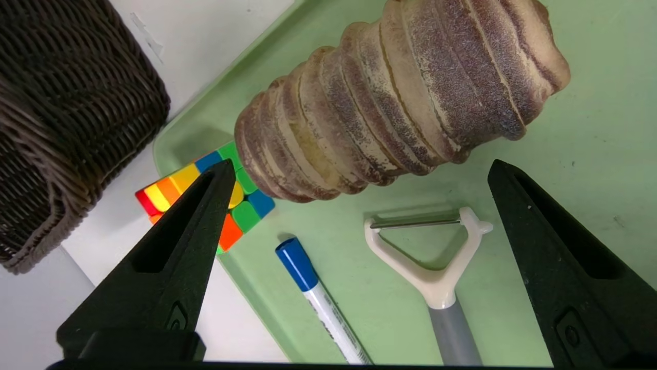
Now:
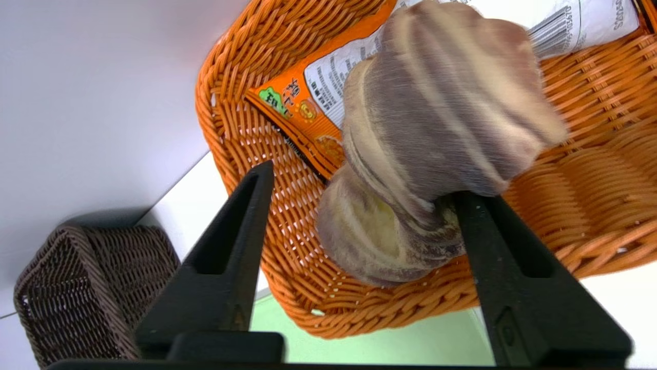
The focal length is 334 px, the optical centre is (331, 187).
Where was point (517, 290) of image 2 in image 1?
on the gripper
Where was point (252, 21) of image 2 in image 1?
out of view
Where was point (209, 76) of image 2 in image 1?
out of view
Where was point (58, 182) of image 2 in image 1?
out of view
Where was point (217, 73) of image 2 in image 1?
out of view
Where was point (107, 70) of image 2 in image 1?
out of view
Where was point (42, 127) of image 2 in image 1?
out of view
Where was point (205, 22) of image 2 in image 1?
out of view
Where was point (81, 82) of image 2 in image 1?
out of view
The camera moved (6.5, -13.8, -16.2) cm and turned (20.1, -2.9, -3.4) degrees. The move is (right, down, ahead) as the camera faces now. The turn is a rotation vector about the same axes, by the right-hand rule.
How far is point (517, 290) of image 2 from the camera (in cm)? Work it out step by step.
Same point in image 1: it moves with the camera, so can't triangulate
Estimated depth ≈ 7.2 cm
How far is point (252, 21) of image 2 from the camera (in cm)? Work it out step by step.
Same point in image 1: out of view, so can't triangulate
Estimated depth ≈ 20.1 cm
